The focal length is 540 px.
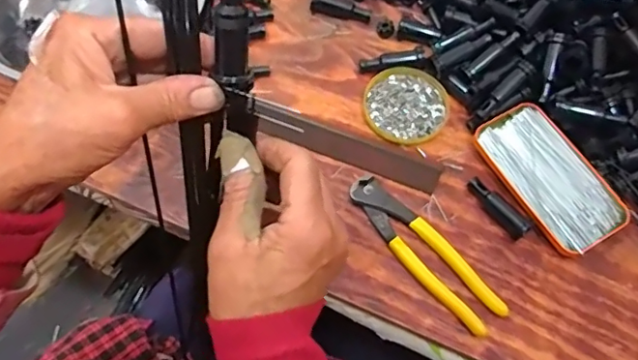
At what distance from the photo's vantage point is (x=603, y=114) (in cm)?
51.0

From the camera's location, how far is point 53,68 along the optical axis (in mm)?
265

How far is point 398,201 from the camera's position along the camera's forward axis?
1.600ft

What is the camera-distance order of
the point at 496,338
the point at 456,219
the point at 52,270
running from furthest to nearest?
the point at 52,270
the point at 456,219
the point at 496,338

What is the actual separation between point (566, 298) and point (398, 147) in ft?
0.655

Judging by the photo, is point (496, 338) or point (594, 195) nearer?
point (496, 338)

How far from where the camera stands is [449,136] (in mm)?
533

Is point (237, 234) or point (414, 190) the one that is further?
point (414, 190)

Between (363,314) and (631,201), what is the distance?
0.905 ft

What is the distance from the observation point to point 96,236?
3.689 ft

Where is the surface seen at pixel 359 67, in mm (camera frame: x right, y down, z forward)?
(42, -118, 567)

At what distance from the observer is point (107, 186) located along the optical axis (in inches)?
19.91

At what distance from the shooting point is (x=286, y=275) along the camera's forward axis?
28.3 centimetres

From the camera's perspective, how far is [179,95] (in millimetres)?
291

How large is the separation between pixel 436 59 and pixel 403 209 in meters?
0.160

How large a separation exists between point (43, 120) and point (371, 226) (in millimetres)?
299

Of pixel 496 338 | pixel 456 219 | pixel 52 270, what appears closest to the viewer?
pixel 496 338

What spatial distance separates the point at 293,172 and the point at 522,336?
27.2cm

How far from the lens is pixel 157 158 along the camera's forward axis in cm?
50.8

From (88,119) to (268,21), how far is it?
35.9 centimetres

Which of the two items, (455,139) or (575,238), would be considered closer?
(575,238)

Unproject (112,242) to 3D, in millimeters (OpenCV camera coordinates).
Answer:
(-427, 129, 1121)

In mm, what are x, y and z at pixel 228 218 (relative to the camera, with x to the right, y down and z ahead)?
(-49, 21, 297)
